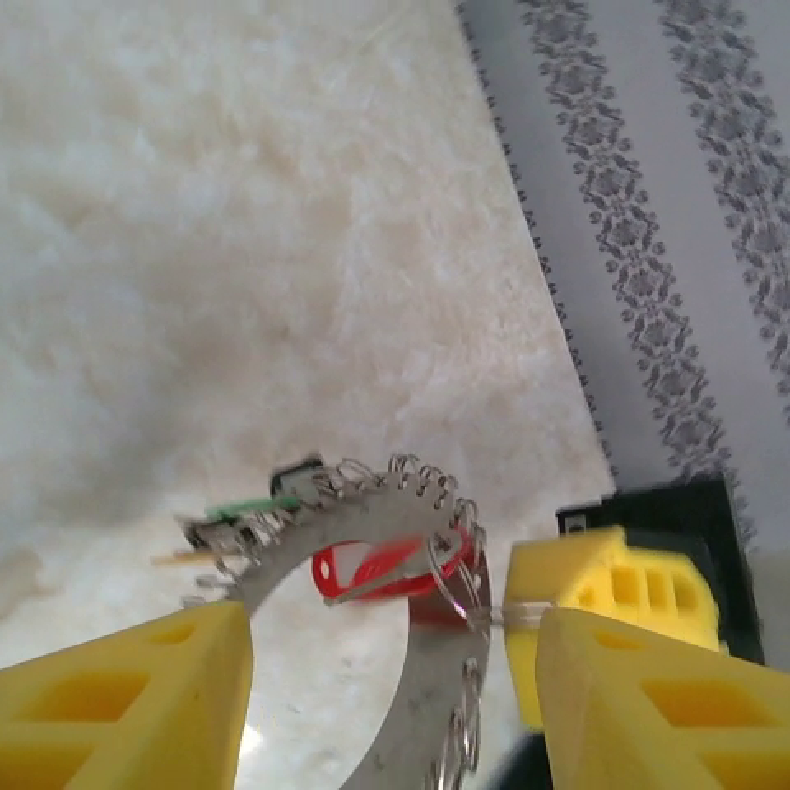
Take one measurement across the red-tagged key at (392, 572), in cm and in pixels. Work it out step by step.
Physical span ~ 1.5 cm
Endpoints: (389, 542), (395, 596)
Span in the image = sqrt((395 - 389)**2 + (596 - 542)**2) = 54 px
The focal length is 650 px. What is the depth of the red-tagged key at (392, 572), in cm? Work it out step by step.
Depth = focal length * physical span / span in the image = 650 * 1.5 / 54 = 18.1 cm
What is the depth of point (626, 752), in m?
0.061
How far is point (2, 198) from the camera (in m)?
0.321
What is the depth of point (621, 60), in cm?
68.6
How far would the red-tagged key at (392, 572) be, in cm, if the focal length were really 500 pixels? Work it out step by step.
Depth = focal length * physical span / span in the image = 500 * 1.5 / 54 = 13.9 cm
